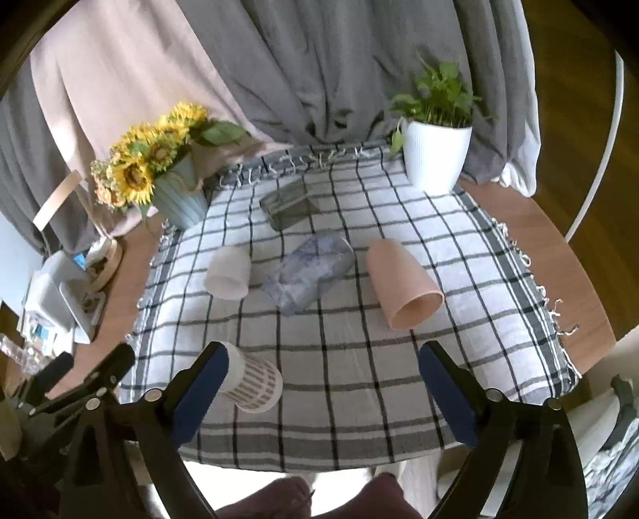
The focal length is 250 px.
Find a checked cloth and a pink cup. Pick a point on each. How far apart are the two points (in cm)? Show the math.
Checked cloth: pixel (356, 404), depth ≈ 25.2 cm
Pink cup: pixel (407, 292), depth ≈ 25.3 cm
Difference in the image plane ≈ 13.9 cm
Depth difference = 25.3 - 25.2 = 0.1 cm
Total distance = √(difference in the image plane² + depth difference²) = √(13.9² + 0.1²) = 13.9 cm
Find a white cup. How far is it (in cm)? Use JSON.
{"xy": [229, 267], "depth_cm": 33.0}
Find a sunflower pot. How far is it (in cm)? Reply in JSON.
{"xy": [178, 197], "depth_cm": 43.6}
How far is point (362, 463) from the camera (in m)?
0.209
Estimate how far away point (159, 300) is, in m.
0.391
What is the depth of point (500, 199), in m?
0.425
